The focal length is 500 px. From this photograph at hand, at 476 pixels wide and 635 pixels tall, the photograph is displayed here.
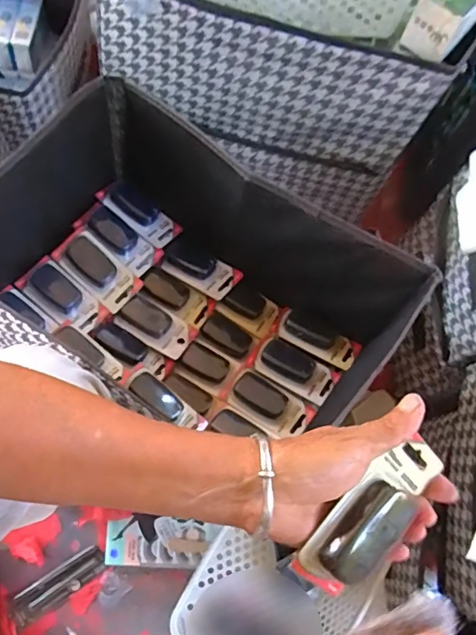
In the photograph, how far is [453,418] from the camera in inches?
25.49

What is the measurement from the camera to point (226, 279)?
0.681 meters

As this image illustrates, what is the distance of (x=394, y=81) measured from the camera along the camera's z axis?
2.139 ft

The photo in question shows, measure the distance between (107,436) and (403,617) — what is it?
17.6 centimetres

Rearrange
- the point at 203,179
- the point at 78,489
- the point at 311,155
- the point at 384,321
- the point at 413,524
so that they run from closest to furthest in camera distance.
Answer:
1. the point at 78,489
2. the point at 413,524
3. the point at 384,321
4. the point at 203,179
5. the point at 311,155

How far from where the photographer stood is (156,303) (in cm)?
64.5

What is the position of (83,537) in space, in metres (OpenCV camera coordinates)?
(-0.232, 0.330, 0.677)

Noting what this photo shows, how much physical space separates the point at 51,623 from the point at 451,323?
690 mm

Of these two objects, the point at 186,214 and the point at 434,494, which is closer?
the point at 434,494

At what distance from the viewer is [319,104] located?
693 millimetres

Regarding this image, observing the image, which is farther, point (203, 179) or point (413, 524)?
point (203, 179)

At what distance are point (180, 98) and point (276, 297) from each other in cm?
28.9

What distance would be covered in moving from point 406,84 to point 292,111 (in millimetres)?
130

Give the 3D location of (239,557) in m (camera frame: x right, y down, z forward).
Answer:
(0.003, 0.333, 0.643)

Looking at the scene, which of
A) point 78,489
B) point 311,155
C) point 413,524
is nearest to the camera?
point 78,489

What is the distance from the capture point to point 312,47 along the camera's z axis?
63.2 cm

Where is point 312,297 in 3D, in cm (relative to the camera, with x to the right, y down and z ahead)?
(8.6, -1.5, 65.0)

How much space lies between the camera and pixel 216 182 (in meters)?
0.679

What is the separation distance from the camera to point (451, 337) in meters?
0.699

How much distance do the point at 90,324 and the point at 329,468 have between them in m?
0.419

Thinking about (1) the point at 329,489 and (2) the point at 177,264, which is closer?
(1) the point at 329,489

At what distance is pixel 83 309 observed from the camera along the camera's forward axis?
2.015ft

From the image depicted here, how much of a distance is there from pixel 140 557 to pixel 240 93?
0.635 metres
